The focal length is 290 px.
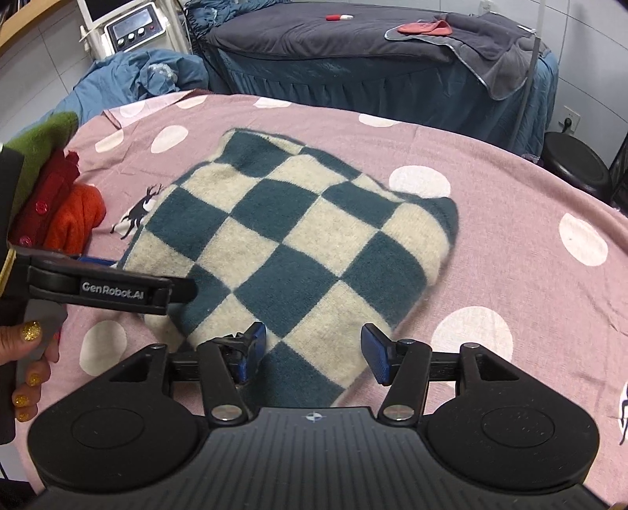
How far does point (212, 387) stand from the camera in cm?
6.6

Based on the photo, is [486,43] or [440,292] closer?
[440,292]

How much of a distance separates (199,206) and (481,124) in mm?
694

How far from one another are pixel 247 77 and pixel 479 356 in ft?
4.408

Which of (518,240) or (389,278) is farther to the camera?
(518,240)

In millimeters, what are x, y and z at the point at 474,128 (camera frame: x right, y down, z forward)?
(397, -333, 615)

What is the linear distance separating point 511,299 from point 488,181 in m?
0.152

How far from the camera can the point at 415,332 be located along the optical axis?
20.3 centimetres

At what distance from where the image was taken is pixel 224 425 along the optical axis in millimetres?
53

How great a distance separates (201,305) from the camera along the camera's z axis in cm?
18.9

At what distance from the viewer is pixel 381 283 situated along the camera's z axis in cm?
18.2

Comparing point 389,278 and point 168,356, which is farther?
point 389,278

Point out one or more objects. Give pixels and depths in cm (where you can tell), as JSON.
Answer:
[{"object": "machine", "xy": [125, 29]}, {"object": "dark treatment bed", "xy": [373, 42], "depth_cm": 58.8}]

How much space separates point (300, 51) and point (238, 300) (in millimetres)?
921

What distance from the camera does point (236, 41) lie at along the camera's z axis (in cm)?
94.3

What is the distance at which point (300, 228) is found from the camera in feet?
0.673

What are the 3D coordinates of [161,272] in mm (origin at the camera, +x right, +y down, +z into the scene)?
(-119, 10, 198)

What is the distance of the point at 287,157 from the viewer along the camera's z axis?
24.8 centimetres
